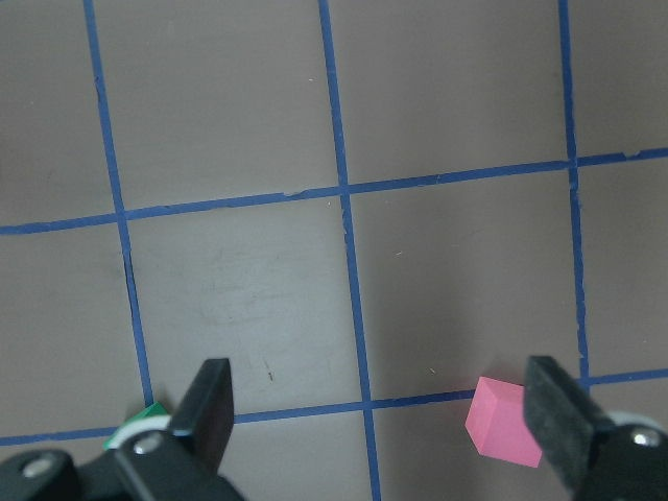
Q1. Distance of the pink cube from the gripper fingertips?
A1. about 14.5 in

